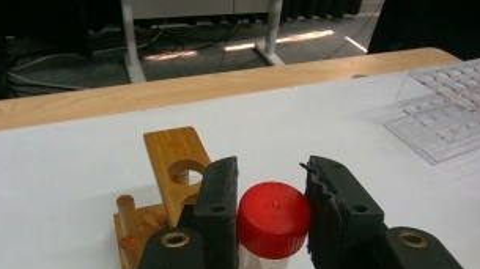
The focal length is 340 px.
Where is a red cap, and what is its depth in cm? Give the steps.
Position in the image: (274, 206)
Endpoints: (273, 183), (273, 258)
Apparent size = 258 - 183 = 75 px
Actual size: about 2.2 cm
Distance from the camera = focal length * actual size / apparent size = 340 * 2.2 / 75 = 10.0 cm
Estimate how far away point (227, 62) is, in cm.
186.3
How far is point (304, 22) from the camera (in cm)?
239.0
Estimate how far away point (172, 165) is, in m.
0.208
